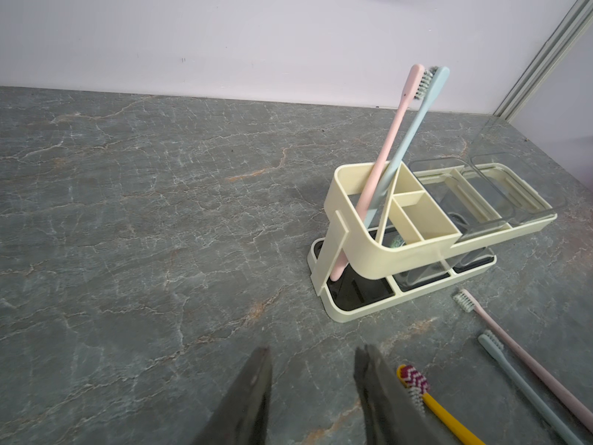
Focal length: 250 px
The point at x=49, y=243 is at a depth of 242 millimeters.
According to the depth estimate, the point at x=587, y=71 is 500 millimeters from the camera.
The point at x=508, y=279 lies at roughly 300 millimeters from the camera.
